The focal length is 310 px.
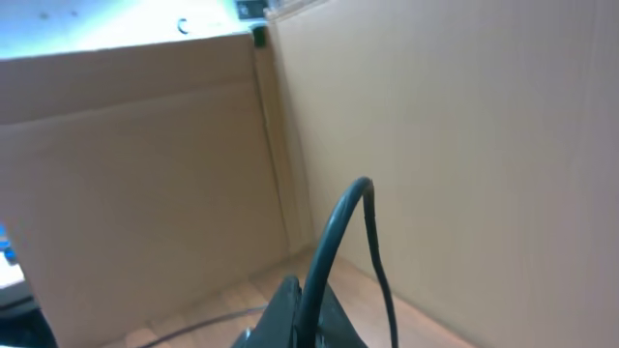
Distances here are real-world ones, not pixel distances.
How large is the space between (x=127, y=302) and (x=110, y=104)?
1.746ft

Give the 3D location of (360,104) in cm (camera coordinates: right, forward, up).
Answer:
(13.0, 75.6, 16.5)

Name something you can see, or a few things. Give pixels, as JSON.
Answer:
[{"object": "cable", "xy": [333, 232]}]

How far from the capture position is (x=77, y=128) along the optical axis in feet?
2.47

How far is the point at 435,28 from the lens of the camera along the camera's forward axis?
539 mm

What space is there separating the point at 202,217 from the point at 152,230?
0.455ft

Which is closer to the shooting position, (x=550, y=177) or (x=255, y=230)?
(x=550, y=177)

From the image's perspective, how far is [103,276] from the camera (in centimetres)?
82.1

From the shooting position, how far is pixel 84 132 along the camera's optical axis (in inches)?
29.91

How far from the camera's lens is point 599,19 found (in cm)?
36.7

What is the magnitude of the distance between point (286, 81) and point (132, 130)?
1.551 ft

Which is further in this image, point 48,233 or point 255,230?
point 255,230

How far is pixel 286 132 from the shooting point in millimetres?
1033

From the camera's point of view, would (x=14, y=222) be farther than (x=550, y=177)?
Yes

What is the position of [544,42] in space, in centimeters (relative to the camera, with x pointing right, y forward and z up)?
(32.0, 41.7, 17.7)

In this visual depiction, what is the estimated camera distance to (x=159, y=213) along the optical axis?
86.8 centimetres

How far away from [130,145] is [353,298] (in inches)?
28.54

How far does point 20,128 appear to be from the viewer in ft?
2.31
